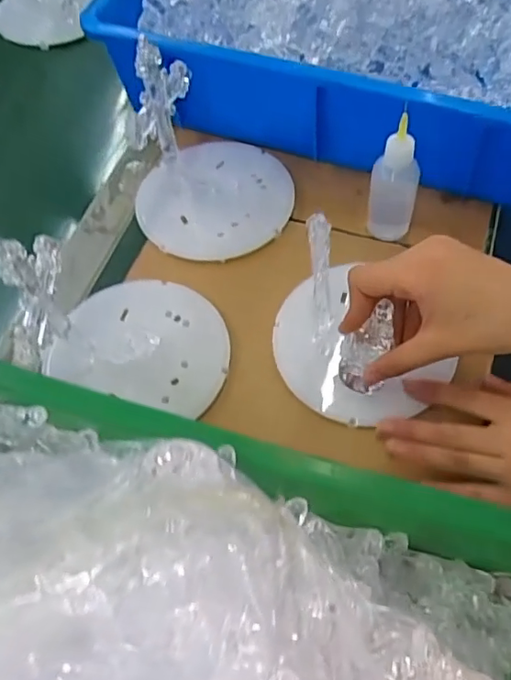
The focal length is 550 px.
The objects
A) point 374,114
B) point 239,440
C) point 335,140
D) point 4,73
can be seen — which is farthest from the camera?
point 4,73

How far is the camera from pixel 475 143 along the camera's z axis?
1.315ft

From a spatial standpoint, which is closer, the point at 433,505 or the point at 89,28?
the point at 433,505

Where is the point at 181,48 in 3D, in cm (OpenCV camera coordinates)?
(-5.4, -22.4, 44.1)

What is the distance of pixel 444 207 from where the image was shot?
1.495 ft

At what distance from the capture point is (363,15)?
19.88 inches

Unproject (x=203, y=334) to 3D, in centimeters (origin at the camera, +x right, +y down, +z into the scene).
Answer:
(-3.6, -0.3, 40.5)

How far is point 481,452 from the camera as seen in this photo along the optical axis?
315 mm

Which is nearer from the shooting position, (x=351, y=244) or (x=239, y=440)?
(x=239, y=440)

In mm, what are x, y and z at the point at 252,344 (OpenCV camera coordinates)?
(0, 4, 403)

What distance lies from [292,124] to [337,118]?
4.4cm

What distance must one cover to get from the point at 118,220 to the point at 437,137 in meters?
0.27

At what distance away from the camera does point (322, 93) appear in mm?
419

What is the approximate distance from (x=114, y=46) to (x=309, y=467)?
396mm

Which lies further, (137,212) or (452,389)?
(137,212)

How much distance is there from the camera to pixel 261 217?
1.502ft

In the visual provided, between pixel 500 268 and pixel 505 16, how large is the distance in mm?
298

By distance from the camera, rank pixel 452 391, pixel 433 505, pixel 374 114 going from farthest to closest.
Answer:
pixel 374 114 > pixel 452 391 > pixel 433 505

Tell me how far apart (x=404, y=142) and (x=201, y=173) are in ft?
0.60

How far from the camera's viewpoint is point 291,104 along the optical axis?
446 millimetres

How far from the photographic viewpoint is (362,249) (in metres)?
0.43

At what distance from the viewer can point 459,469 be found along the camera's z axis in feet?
1.04

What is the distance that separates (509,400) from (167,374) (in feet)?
0.76
